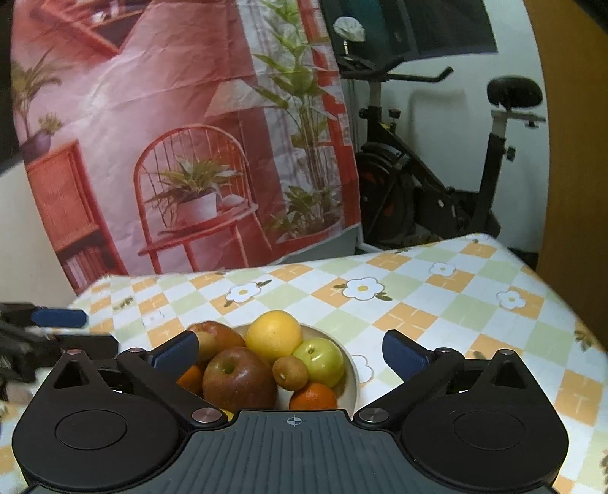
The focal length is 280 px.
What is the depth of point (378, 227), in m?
1.344
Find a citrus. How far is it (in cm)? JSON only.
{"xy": [274, 336], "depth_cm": 24.5}
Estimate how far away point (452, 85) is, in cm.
91.8
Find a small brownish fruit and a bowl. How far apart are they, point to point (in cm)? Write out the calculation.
Small brownish fruit: pixel (290, 372), depth ≈ 19.8 cm
Bowl: pixel (351, 376), depth ≈ 21.7 cm
Difference in the image plane ≈ 5.1 cm
Depth difference = 21.7 - 19.8 = 1.9 cm
Straight-line distance = sqrt(difference in the image plane^2 + depth difference^2) = sqrt(5.1^2 + 1.9^2) = 5.4 cm
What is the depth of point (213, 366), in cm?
21.0
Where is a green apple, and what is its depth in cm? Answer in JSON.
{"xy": [319, 360], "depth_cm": 21.8}
